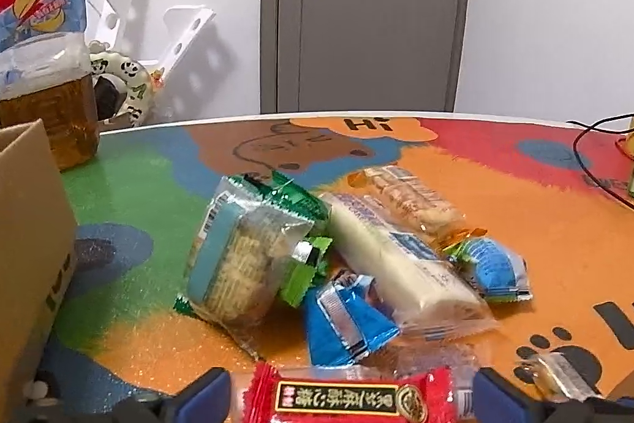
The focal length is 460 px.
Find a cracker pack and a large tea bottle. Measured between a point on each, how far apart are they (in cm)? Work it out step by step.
Cracker pack: at (242, 256), depth: about 19.6 cm
Large tea bottle: at (40, 60), depth: about 30.8 cm
Gap in the image plane: about 29.5 cm
Depth gap = 30.8 - 19.6 = 11.2 cm
Total distance = sqrt(gap in the image plane^2 + depth gap^2) = sqrt(29.5^2 + 11.2^2) = 31.6 cm
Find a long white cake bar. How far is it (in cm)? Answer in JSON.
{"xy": [401, 262], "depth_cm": 22.9}
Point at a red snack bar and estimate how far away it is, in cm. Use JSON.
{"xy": [346, 412], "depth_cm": 13.3}
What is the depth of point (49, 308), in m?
0.199
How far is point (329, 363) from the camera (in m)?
0.199
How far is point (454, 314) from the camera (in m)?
0.215
